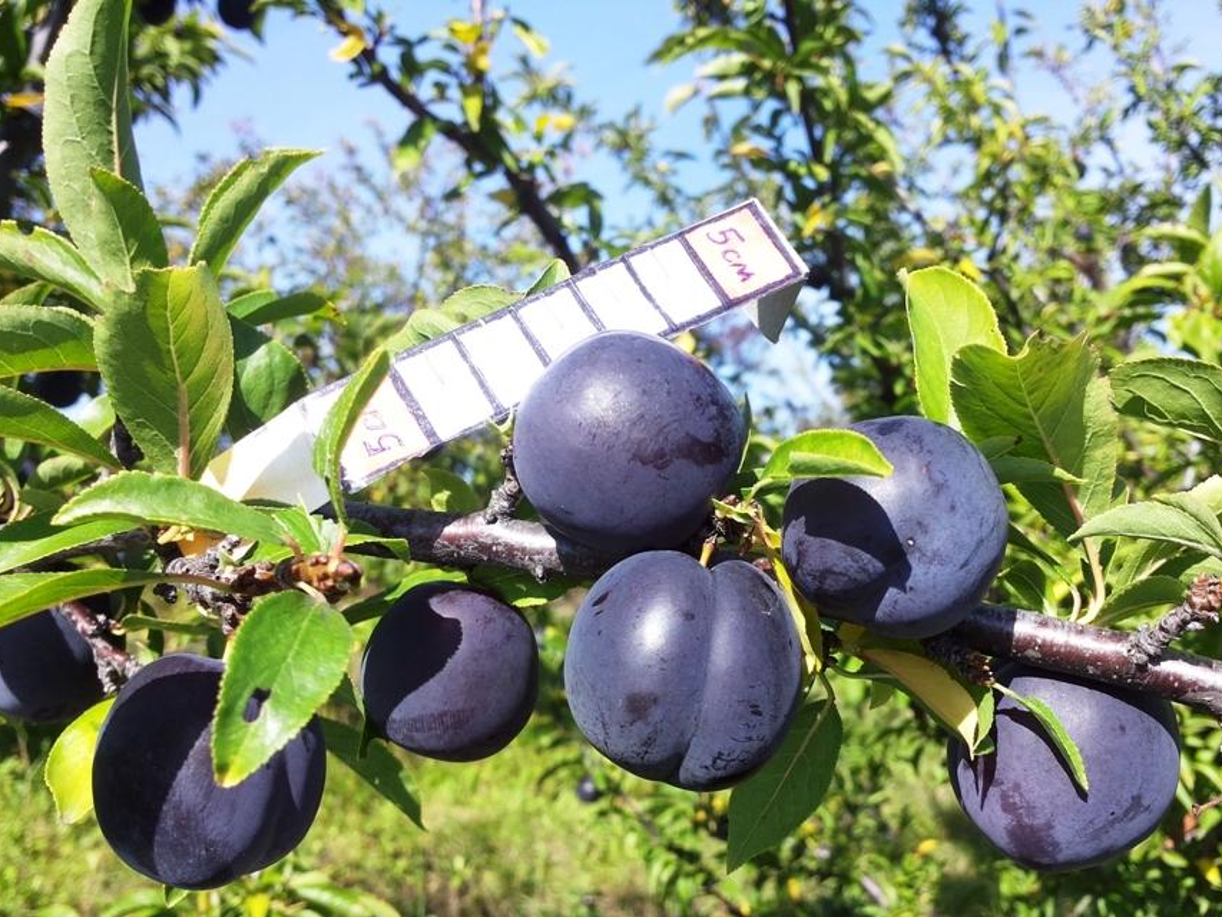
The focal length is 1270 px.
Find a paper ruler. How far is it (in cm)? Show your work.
Location: (522, 354)
Edge pixels: (218, 486), (785, 239)
Span in pixels = sqrt((785 - 218)**2 + (486 - 239)**2) = 618 px
True span ~ 10.8 cm
Depth = focal length * true span / span in pixels = 1270 * 10.8 / 618 = 22.2 cm
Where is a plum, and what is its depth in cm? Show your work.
Location: (684, 668)
Edge pixels: (593, 589), (775, 750)
Span in pixels = sqrt((775 - 593)**2 + (750 - 589)**2) = 243 px
True span ~ 3.6 cm
Depth = focal length * true span / span in pixels = 1270 * 3.6 / 243 = 18.8 cm
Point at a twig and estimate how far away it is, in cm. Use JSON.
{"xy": [1186, 615], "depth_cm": 19.8}
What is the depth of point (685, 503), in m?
0.192
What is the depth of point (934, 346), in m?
0.215
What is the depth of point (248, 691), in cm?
16.3
